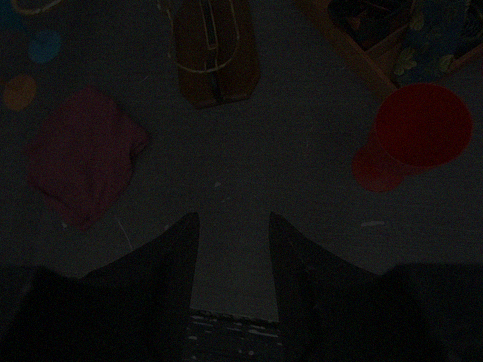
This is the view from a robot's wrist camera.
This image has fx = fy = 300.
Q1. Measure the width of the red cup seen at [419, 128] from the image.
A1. 8.1 centimetres.

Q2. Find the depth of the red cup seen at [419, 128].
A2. 33.1 centimetres.

